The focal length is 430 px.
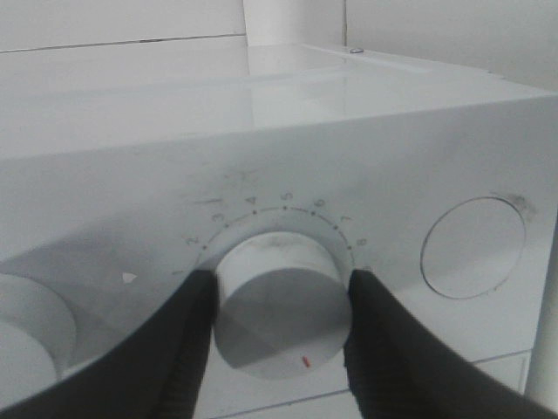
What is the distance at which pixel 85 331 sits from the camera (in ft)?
0.38

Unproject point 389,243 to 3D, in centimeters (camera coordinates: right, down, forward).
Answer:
(3.1, 1.4, 12.1)

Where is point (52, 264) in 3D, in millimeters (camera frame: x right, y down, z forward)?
(-56, 17, 109)

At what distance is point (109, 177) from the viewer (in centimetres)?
10.4

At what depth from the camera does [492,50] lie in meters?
0.18

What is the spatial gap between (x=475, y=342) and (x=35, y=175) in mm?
140

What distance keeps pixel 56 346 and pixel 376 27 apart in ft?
0.86

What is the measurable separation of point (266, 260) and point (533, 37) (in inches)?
5.14

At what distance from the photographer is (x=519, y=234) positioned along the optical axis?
0.435 feet

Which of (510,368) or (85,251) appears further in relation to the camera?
(510,368)

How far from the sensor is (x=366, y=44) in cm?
30.8

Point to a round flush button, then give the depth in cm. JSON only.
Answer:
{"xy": [472, 247], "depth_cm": 12.9}

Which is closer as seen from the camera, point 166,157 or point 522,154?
point 166,157

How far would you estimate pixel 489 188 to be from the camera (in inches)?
4.88

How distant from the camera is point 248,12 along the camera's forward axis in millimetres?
832

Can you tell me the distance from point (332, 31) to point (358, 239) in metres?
0.30

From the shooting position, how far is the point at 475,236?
0.13m
